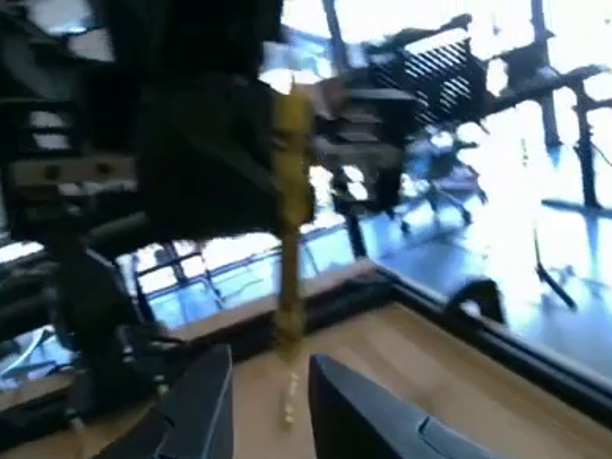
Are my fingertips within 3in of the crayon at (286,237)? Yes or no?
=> Yes.
